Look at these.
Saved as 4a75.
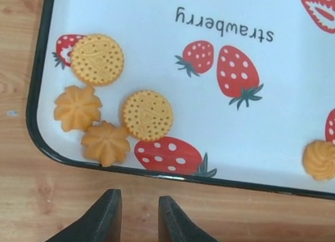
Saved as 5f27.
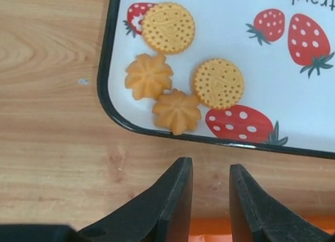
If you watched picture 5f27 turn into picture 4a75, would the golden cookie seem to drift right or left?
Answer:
left
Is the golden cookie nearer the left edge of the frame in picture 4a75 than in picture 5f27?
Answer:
yes
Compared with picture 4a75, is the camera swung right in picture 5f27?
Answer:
no
